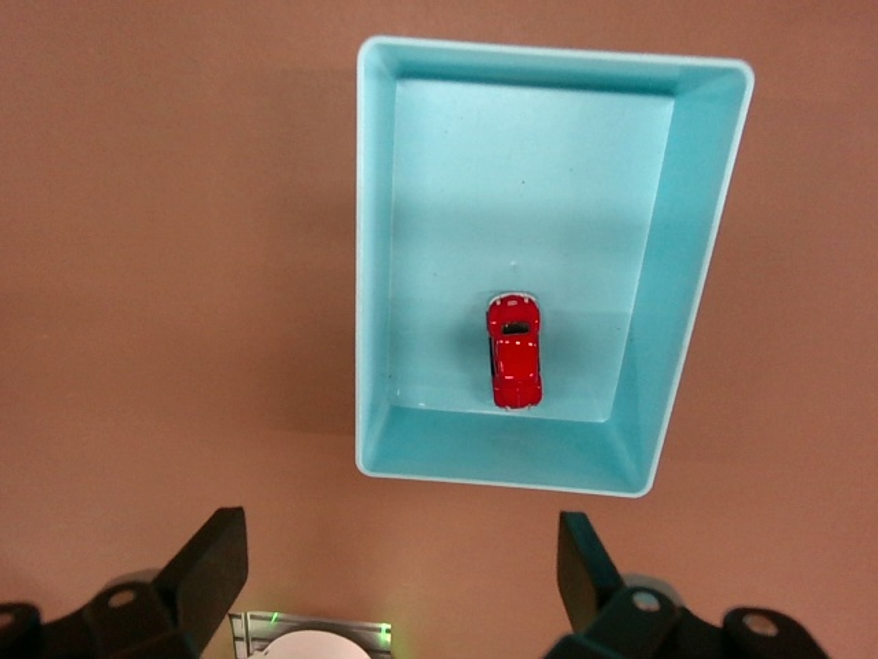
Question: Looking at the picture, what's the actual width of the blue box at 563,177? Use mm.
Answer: 241

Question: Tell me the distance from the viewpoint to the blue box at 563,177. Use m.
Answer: 0.439

